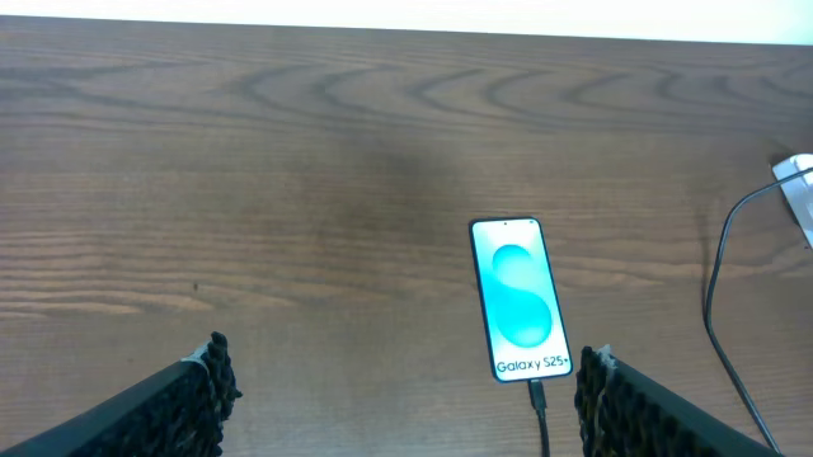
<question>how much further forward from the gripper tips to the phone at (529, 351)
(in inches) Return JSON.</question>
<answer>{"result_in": 8.7}</answer>
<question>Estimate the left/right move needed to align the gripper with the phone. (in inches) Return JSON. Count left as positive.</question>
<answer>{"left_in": -4.3}</answer>
